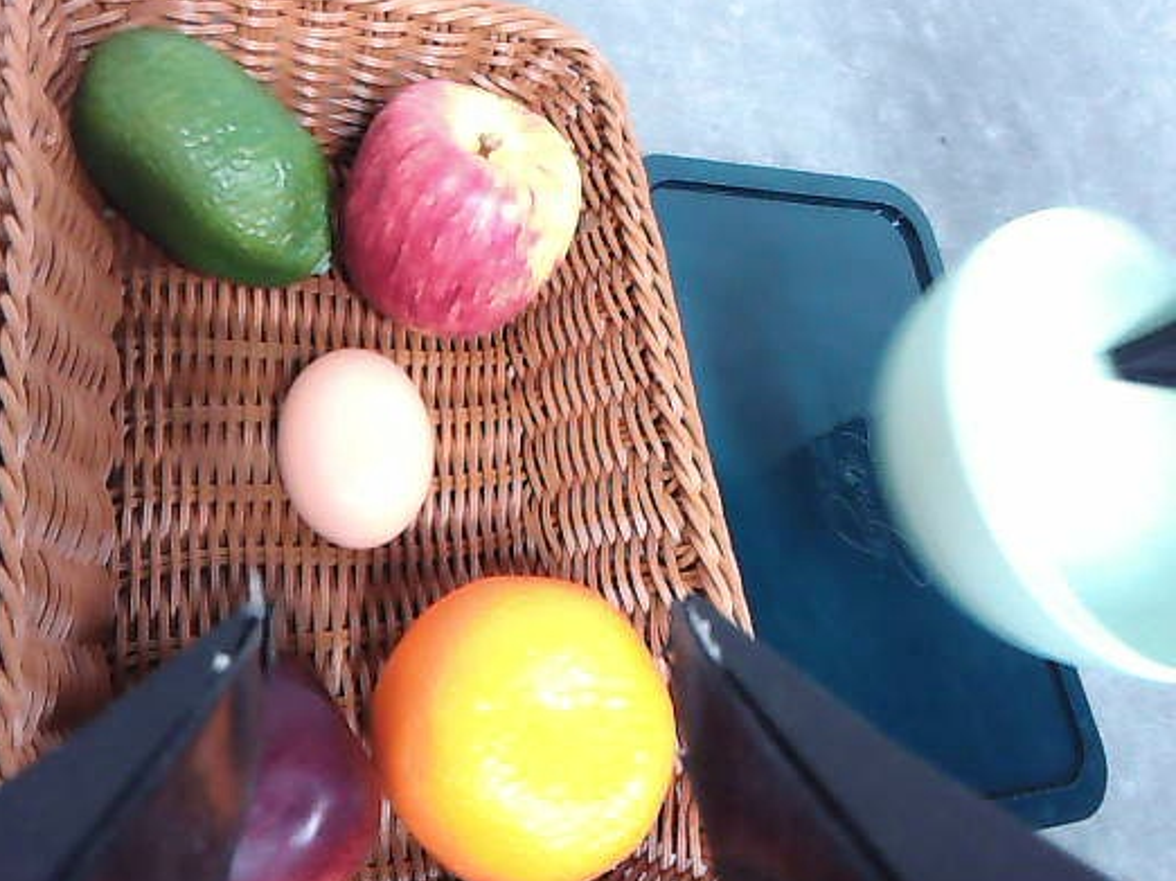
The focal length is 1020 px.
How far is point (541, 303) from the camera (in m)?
0.349
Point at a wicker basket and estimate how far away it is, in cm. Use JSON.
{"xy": [122, 503], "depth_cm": 28.8}
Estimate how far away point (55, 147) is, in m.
0.280
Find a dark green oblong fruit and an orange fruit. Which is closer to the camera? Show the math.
Dark green oblong fruit: pixel (197, 154), depth ≈ 28.0 cm
Orange fruit: pixel (523, 722), depth ≈ 24.4 cm
Comparison: 24.4 < 28.0
Answer: orange fruit
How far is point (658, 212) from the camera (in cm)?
42.0
